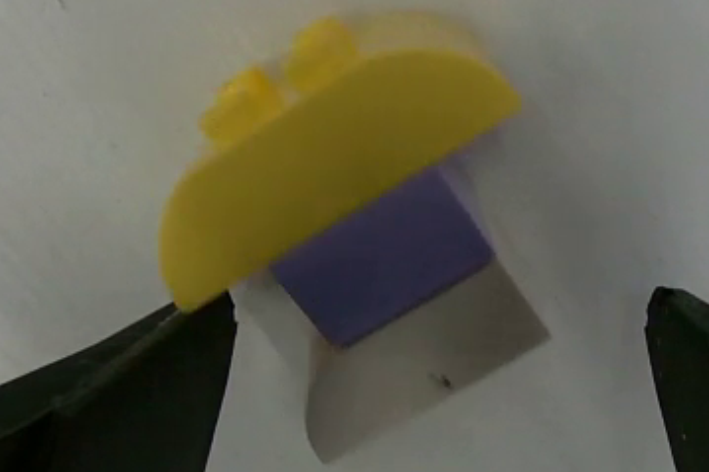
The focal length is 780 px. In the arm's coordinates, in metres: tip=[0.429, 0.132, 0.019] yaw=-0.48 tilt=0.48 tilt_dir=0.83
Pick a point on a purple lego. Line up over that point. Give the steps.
Purple lego: pixel (405, 247)
Spot straight below the gripper: (435, 303)
Gap right in the picture ≈ -0.007 m
Gap up in the picture ≈ 0.020 m
Picture right, in the arm's axes = (cos(yaw), sin(yaw)) = (cos(-0.48), sin(-0.48)) = (0.887, -0.462)
Picture up, in the arm's axes = (-sin(yaw), cos(yaw)) = (0.462, 0.887)
Move = gap right × picture right + gap up × picture up = -0.007 × (0.887, -0.462) + 0.020 × (0.462, 0.887) = (0.003, 0.021) m
Target = tip + move = (0.429, 0.132) + (0.003, 0.021) = (0.432, 0.153) m
Length of the move = √(0.003² + 0.021²) = 0.021 m
Already lined up (within 0.02 m)? 0.021 ≥ 0.02, so no
